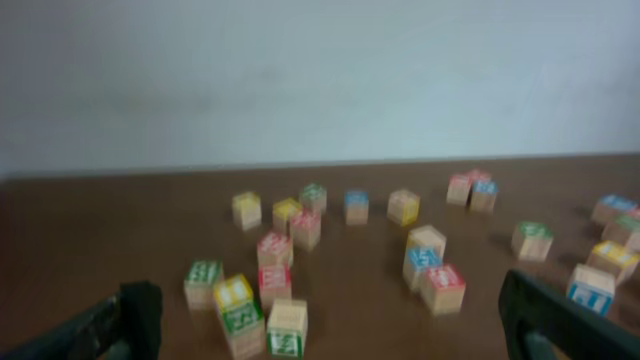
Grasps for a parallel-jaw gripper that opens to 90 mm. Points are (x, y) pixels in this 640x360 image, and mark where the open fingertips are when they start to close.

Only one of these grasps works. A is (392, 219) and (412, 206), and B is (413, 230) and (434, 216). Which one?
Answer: A

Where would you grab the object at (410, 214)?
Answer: [[380, 209], [425, 215]]

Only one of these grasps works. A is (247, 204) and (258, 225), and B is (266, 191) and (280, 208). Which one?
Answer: A

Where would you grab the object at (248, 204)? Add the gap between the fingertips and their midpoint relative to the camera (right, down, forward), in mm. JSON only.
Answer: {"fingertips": [[228, 215], [266, 215]], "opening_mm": 55, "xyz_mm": [-105, 50, 463]}

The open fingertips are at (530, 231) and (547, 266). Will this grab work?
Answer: Yes

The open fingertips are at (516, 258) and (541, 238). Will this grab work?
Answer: Yes

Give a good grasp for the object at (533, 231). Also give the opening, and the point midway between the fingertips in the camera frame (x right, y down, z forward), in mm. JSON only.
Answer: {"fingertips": [[505, 244], [552, 248]], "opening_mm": 53, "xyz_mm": [253, 80, 392]}

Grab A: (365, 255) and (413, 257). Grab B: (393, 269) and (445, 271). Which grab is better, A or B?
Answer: B

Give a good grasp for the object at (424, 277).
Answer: [[400, 292], [479, 296]]

